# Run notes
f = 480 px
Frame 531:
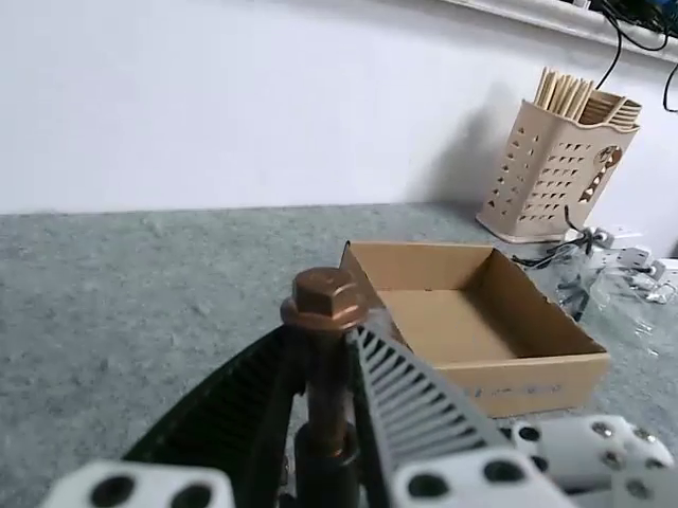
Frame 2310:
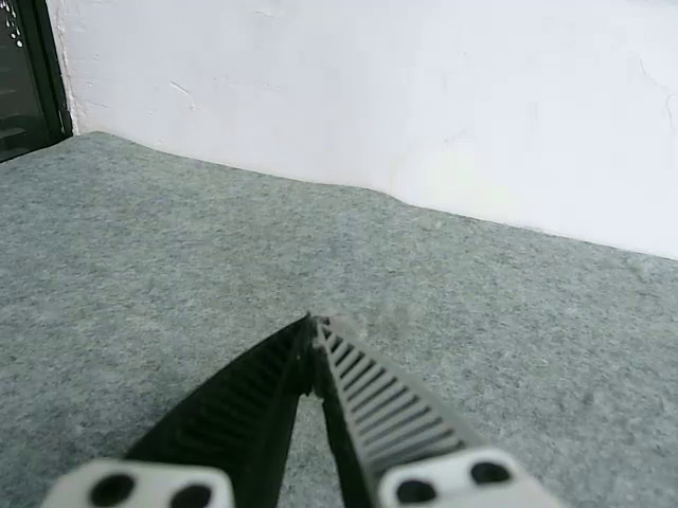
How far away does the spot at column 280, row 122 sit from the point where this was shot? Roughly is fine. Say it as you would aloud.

Forty-six centimetres.

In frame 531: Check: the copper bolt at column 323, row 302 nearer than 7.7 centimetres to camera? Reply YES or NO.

NO.

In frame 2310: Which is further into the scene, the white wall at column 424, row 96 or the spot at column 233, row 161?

The spot at column 233, row 161.

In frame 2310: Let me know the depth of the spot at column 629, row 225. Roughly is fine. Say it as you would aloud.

Forty-one centimetres.

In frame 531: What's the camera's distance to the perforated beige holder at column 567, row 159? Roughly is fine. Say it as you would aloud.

Fifty-six centimetres.

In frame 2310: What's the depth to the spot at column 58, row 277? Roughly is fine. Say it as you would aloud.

Thirty-two centimetres.

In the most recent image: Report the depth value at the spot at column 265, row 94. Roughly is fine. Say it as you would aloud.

Forty-five centimetres.

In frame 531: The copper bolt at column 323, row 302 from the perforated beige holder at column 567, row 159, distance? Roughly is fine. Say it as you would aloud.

Fifty-four centimetres.

